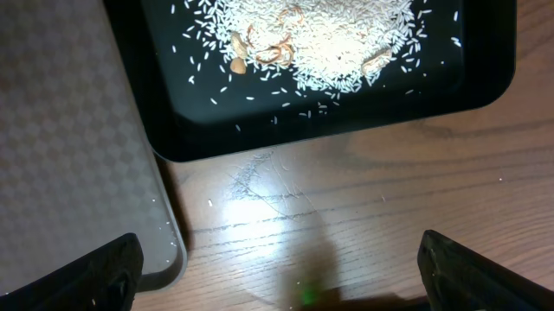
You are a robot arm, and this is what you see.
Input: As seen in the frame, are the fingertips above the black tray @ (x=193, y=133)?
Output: no
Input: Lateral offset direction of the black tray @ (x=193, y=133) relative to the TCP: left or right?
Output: left
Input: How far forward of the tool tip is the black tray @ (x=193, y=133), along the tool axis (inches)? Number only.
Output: 6.6
